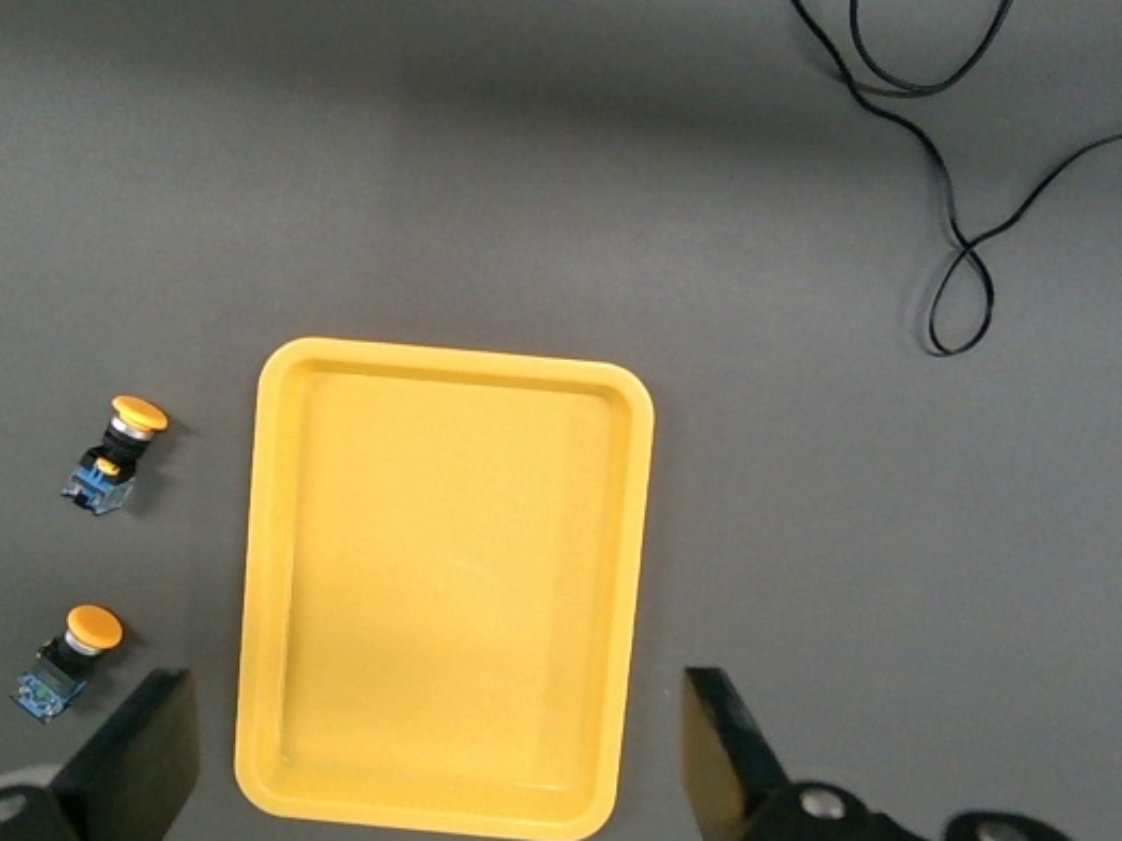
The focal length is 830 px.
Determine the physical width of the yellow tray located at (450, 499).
For the yellow tray located at (450, 499), the width is 0.265 meters.

